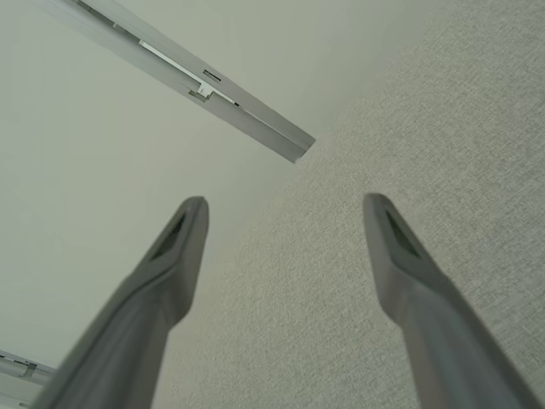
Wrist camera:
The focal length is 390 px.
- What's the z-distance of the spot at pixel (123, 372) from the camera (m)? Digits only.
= 0.066
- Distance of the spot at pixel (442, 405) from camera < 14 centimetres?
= Yes.
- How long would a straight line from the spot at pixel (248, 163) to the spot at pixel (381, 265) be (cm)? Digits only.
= 74.4
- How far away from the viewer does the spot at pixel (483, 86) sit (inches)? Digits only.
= 10.0
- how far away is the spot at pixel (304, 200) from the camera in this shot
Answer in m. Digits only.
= 0.391
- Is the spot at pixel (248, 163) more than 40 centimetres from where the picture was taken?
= Yes.
